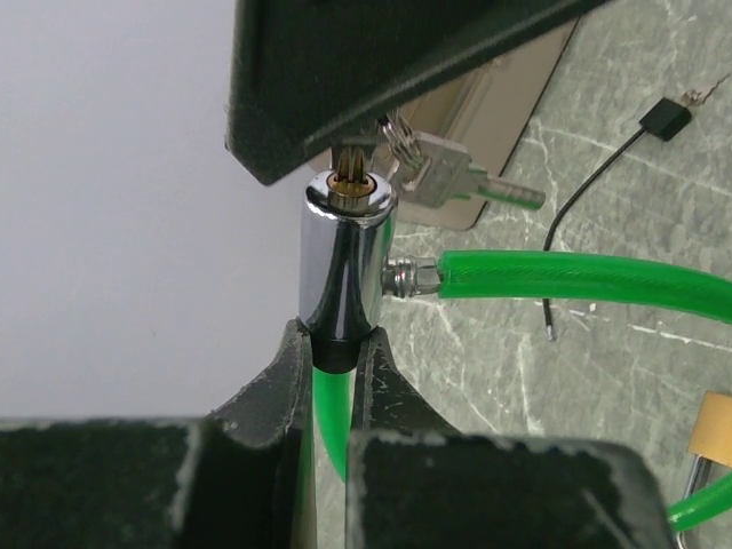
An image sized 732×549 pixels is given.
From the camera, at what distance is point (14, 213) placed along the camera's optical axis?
582mm

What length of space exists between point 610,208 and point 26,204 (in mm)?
655

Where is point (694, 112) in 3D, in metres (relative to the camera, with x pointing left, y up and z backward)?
(-0.310, 0.152, -0.460)

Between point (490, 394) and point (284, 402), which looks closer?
point (284, 402)

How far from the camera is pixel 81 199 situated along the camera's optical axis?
0.61 m

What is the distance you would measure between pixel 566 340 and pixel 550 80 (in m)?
0.36

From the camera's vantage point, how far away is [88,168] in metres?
0.61

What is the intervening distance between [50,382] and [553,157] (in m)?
0.68

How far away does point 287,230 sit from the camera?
0.76 metres

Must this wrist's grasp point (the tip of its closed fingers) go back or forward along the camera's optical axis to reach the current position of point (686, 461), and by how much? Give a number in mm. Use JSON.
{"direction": "forward", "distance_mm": 195}

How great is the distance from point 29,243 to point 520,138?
2.033ft

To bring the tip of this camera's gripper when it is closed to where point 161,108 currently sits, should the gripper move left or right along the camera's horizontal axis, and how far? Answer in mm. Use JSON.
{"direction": "left", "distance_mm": 261}

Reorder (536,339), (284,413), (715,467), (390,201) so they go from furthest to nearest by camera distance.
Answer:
(536,339) > (715,467) > (390,201) > (284,413)

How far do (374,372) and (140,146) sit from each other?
2.097ft

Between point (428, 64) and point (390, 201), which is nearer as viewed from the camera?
point (428, 64)

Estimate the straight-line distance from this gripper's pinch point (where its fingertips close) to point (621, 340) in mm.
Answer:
352

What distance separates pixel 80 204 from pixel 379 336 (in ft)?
2.02

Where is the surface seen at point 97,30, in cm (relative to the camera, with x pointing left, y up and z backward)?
(32.4, 29.5, -59.3)

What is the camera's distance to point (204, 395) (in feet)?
2.41

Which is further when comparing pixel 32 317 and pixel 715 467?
pixel 32 317

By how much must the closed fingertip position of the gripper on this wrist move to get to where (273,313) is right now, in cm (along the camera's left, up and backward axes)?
(13.8, -4.3, -62.4)

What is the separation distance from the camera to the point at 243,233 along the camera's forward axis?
0.73 metres

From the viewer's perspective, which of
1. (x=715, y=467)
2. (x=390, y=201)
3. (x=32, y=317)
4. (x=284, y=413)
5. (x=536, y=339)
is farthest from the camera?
(x=32, y=317)

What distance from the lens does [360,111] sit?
0.09 meters

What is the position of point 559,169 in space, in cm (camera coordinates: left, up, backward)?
(-21.7, 11.7, -55.2)

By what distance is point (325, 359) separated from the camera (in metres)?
0.11

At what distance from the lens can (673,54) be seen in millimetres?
507
